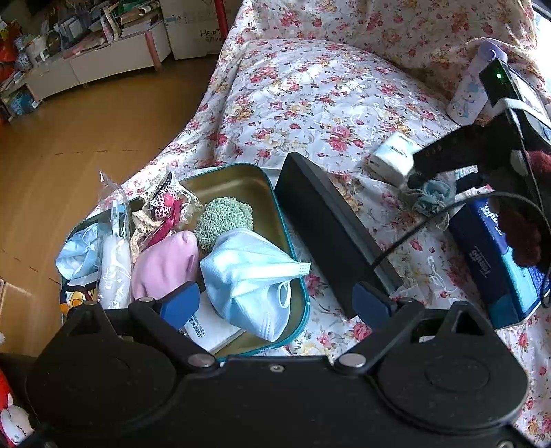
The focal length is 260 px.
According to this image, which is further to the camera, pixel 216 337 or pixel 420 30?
pixel 420 30

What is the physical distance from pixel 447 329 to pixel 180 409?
0.082 metres

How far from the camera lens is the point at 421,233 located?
282mm

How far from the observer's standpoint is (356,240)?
0.695 feet

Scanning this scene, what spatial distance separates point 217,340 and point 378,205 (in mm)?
236

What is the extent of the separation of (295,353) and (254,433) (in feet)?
0.667

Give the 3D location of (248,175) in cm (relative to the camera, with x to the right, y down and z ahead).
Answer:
(-3.6, -5.9, 30.4)

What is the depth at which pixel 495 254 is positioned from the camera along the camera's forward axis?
0.689ft

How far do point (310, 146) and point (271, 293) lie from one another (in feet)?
0.744

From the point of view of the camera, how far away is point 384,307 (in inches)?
4.02

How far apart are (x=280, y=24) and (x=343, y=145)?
48.1 centimetres

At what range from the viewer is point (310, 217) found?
9.90 inches

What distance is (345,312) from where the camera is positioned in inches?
9.38

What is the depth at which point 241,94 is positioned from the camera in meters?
0.432

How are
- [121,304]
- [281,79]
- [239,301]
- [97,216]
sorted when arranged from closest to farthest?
[239,301] → [121,304] → [97,216] → [281,79]

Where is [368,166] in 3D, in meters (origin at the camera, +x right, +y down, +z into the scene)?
(0.121, -0.077, 0.322)

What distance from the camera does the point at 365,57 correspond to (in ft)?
1.684

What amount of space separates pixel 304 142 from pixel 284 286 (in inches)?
8.81

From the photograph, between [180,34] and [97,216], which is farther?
[180,34]

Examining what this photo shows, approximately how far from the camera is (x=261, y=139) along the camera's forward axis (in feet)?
1.184

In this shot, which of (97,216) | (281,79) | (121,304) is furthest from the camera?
(281,79)

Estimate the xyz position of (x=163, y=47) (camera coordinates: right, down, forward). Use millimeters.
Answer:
(-688, -1052, 1152)

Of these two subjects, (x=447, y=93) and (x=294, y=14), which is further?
(x=294, y=14)
